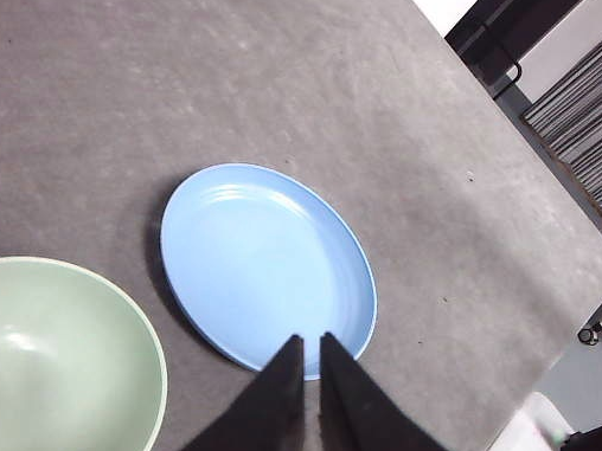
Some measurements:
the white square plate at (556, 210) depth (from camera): not in the image
plate (x, y): (263, 262)
depth to the bowl at (33, 380): 31.4cm
lens-to-surface at (89, 259) distance: 37.9cm
